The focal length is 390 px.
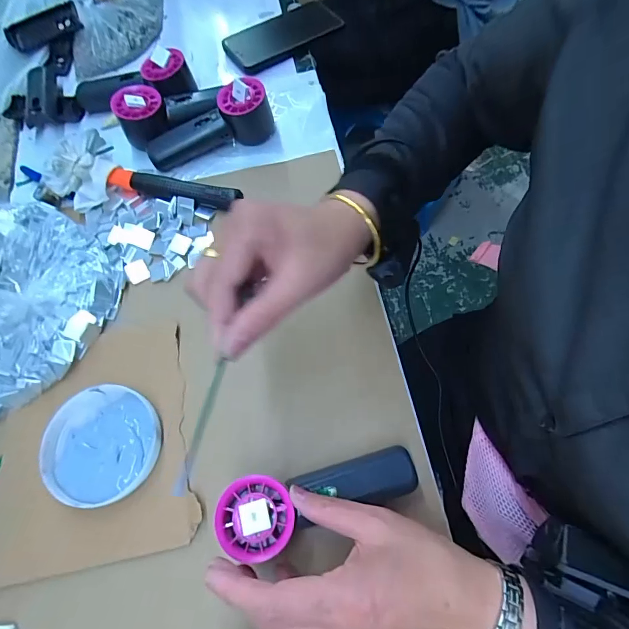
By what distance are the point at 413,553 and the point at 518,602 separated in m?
0.065

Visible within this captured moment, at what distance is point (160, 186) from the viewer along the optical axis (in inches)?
17.85

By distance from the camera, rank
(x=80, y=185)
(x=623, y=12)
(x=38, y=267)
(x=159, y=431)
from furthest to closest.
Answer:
1. (x=80, y=185)
2. (x=38, y=267)
3. (x=159, y=431)
4. (x=623, y=12)

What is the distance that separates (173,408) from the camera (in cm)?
37.4

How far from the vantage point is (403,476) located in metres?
0.309

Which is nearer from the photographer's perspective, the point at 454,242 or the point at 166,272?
the point at 166,272

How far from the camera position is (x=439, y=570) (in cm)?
23.7

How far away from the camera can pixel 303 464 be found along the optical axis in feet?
1.194

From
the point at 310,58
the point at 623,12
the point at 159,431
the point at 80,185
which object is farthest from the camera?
the point at 310,58

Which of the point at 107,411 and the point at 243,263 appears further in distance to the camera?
the point at 107,411

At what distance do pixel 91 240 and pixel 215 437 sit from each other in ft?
0.841

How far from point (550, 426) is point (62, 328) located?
0.420 m

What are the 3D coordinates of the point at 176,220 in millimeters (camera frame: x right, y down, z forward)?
(-159, -108, 452)

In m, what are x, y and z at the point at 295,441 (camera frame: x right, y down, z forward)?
(-0.019, 0.120, 0.374)

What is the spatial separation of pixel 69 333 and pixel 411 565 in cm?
35.9

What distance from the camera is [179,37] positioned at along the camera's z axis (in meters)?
0.616

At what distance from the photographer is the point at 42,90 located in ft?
1.717

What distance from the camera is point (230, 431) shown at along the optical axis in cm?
36.4

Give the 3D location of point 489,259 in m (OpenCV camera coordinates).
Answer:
(0.199, -0.063, 0.447)

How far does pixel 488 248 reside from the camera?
1.498ft

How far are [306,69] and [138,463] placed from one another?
52.8 cm

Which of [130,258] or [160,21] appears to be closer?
[130,258]

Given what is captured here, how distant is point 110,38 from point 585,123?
642 millimetres
